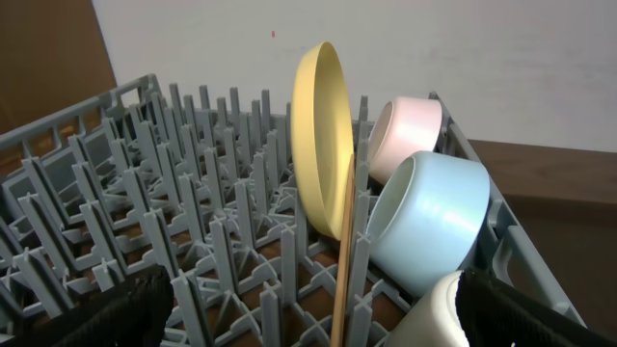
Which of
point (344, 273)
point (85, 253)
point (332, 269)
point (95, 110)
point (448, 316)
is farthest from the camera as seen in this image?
point (95, 110)

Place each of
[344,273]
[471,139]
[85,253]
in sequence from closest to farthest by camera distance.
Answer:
[344,273]
[85,253]
[471,139]

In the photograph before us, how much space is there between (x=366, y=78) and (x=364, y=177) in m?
0.302

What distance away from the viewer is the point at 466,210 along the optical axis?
207 mm

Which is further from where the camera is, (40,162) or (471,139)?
(471,139)

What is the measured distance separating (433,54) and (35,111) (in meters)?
0.656

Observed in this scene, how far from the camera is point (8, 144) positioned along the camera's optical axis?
1.073 feet

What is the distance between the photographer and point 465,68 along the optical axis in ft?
1.721

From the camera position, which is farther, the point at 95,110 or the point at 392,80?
the point at 392,80

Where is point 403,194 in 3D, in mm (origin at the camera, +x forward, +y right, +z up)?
(238, 70, -15)

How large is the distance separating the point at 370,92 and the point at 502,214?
0.376m

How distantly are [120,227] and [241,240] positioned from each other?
0.142 m

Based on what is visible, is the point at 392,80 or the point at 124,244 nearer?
the point at 124,244

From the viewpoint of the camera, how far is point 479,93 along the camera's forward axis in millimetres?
539

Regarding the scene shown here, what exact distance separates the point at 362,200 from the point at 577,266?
0.248m

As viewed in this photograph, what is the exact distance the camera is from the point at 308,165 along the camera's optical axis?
0.726ft

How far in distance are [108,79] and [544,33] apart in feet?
2.593

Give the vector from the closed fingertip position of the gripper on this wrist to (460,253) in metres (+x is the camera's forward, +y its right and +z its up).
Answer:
(0.107, 0.098, -0.018)

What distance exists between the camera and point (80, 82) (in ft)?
1.872

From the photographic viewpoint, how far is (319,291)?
10.99 inches

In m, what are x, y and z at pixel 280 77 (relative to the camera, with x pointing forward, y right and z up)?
(0.587, -0.058, 0.181)

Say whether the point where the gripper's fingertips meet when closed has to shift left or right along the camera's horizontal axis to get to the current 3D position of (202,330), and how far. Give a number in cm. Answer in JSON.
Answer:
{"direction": "left", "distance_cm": 7.2}

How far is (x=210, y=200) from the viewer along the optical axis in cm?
38.7

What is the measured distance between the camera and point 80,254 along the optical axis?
311 millimetres

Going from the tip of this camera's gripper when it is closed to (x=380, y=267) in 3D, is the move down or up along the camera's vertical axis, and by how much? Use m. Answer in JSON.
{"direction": "down", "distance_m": 0.039}

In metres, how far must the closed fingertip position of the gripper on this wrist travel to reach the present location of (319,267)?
0.197

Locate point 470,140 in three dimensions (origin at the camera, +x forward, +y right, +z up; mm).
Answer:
(578, 297, 63)
